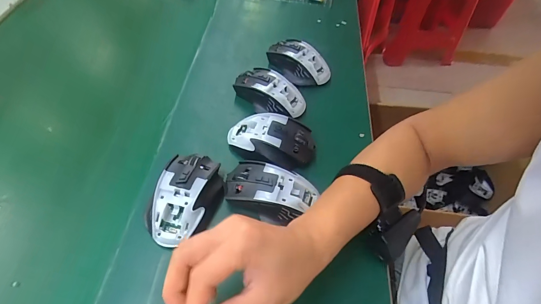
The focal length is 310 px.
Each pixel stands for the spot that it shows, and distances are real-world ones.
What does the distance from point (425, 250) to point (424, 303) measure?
0.072m

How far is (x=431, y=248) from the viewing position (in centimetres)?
42.9

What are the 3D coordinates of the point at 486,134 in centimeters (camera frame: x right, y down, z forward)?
(22.1, -1.8, 31.9)

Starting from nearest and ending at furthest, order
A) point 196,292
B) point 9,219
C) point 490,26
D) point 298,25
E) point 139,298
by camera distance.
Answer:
point 196,292 → point 139,298 → point 9,219 → point 298,25 → point 490,26

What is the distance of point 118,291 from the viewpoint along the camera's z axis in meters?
0.321

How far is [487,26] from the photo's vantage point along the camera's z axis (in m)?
1.959

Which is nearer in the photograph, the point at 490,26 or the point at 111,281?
the point at 111,281

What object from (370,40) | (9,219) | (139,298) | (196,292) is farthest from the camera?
(370,40)

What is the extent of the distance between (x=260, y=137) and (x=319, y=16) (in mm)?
382

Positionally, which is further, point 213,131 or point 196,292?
point 213,131

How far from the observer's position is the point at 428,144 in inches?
13.71

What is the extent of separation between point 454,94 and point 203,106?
5.559 feet

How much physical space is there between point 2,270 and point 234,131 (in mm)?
300

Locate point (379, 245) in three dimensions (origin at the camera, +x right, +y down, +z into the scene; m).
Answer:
(0.118, 0.102, 0.340)

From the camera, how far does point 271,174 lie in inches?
14.60

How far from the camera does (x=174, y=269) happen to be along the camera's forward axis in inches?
9.17

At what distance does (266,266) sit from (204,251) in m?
0.048

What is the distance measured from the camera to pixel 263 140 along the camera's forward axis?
0.401 m

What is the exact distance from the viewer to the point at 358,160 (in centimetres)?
38.3

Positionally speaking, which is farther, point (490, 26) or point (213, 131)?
point (490, 26)

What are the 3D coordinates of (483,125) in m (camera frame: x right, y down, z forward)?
(0.217, -0.027, 0.318)

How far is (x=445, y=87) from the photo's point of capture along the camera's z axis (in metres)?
1.739

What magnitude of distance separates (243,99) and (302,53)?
124 millimetres
